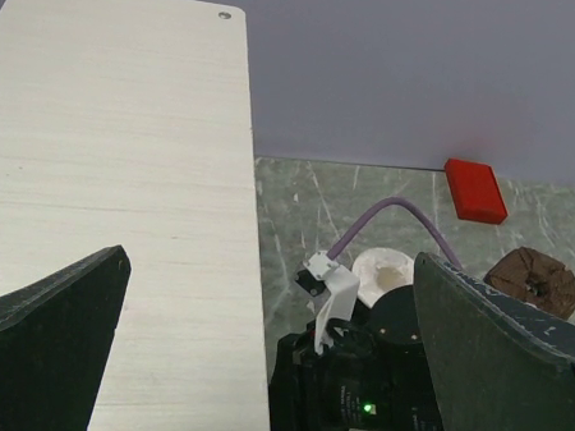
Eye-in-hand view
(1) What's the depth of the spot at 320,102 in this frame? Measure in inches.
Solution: 31.9
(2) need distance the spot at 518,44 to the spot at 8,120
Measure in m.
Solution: 0.709
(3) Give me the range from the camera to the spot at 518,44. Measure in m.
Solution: 0.746
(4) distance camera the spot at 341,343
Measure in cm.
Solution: 40.3
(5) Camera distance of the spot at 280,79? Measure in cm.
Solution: 77.1
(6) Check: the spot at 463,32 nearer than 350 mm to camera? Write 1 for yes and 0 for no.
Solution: 0
